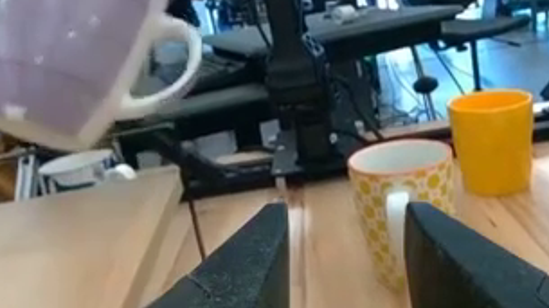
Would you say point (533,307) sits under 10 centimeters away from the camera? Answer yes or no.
yes
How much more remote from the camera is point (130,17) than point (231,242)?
around 21.8 centimeters
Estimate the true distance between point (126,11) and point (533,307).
around 27.8 centimeters
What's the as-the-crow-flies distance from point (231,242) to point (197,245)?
around 56.6 centimeters
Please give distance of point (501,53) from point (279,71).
around 482.8 centimeters
